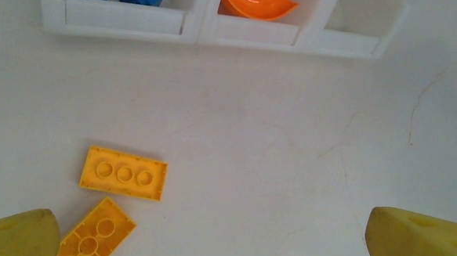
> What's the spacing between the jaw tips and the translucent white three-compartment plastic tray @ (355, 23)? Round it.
That's about 38 centimetres.
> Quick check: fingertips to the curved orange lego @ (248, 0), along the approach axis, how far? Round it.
Approximately 23 centimetres.
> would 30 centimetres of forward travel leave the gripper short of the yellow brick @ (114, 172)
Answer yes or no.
no
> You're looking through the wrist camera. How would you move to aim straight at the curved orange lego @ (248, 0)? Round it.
Adjust 4 centimetres to the right and 4 centimetres up.
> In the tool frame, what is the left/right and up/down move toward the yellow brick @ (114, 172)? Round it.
Aligning the claw with the yellow brick @ (114, 172) in the end effector's frame takes 7 centimetres to the left and 8 centimetres down.
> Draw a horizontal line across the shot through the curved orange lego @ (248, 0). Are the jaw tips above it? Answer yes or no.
No.
